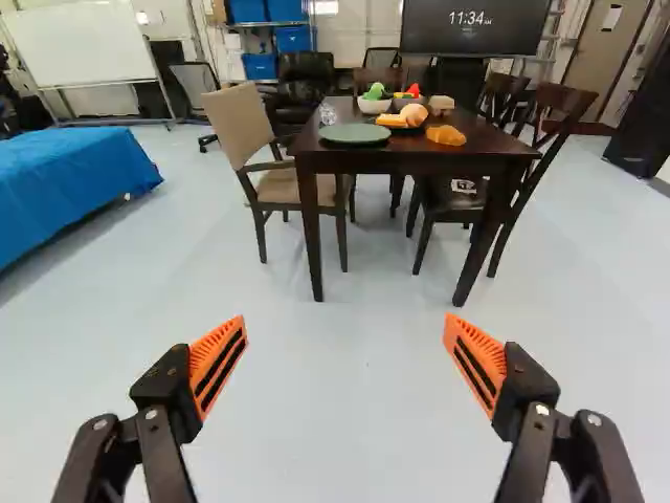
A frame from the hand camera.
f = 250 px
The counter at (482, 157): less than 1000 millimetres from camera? Yes
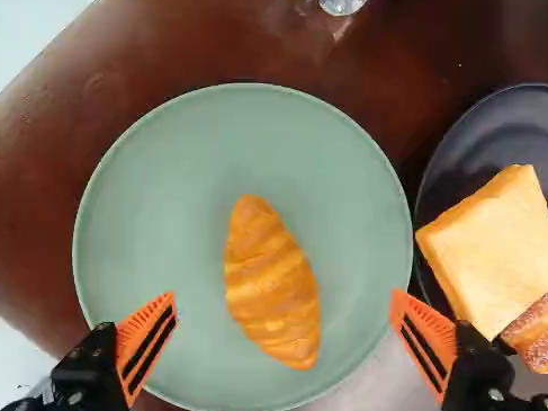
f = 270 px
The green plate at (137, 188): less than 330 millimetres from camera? Yes
